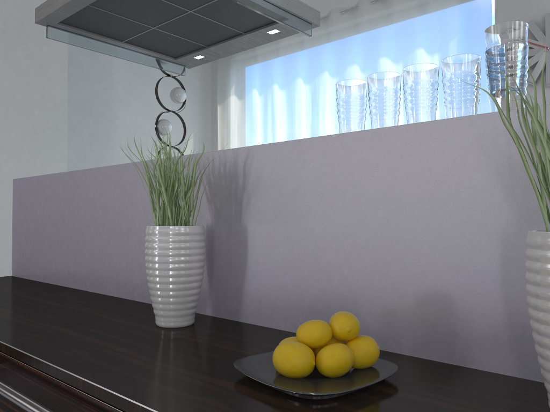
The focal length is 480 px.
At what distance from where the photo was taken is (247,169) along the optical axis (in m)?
1.21

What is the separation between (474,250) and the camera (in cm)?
84

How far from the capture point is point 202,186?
1.32m

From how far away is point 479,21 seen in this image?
367 cm

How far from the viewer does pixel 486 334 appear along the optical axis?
0.82 m

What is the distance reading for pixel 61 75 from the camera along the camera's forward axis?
11.8ft

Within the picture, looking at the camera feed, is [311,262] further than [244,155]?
No

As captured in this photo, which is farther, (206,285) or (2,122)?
(2,122)

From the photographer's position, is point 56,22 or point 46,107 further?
point 46,107

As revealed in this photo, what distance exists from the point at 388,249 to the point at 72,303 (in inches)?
40.5

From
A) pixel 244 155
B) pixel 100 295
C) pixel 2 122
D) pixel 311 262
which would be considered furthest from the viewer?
pixel 2 122

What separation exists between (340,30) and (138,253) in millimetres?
3673

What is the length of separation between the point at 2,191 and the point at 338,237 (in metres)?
3.02

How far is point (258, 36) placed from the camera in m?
2.40

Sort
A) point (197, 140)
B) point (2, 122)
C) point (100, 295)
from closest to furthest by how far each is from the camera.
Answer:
1. point (100, 295)
2. point (2, 122)
3. point (197, 140)

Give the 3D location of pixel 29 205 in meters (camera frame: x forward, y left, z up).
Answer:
(2.07, 1.07, 0.00)

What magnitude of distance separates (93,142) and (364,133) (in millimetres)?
4229

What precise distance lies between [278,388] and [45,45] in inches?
142

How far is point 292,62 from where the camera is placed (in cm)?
494

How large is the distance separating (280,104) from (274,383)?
14.8 ft

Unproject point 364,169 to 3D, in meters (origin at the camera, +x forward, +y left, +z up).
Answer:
(0.98, -0.18, 0.08)

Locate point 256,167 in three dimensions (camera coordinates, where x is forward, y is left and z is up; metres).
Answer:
(1.19, 0.05, 0.10)

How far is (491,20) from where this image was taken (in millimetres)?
3662
